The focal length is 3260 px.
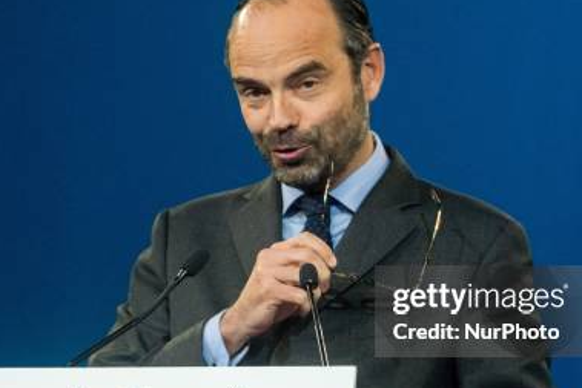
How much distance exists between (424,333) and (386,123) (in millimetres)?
2072

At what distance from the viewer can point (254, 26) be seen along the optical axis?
5.65 meters

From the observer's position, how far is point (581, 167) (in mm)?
7063

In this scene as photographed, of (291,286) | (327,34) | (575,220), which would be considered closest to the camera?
(291,286)

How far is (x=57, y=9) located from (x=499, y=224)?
248 cm

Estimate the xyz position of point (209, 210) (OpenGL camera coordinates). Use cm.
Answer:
(-15, -3, -599)

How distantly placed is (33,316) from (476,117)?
1.23 meters

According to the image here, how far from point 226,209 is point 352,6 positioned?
17.3 inches

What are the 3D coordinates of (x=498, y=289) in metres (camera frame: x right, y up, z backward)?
(0.35, -0.16, -5.44)

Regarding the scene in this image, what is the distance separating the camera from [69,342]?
7.66 meters

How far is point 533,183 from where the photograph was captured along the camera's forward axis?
712 centimetres

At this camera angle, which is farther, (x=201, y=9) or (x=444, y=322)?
(x=201, y=9)

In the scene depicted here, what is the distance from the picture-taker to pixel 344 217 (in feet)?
18.8

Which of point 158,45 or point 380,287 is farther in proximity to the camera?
point 158,45

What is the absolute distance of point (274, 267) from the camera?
4754 mm

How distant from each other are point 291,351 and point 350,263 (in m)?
0.26

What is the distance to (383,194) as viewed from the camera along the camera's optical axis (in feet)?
18.7

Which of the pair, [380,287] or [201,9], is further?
[201,9]

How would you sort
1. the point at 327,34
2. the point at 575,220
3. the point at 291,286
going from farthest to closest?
1. the point at 575,220
2. the point at 327,34
3. the point at 291,286

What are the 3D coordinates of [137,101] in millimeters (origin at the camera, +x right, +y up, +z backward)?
(-363, 218, -7708)

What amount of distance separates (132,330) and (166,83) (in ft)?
6.62

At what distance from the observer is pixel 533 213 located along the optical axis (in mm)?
7086

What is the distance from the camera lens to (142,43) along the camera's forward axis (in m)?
7.73
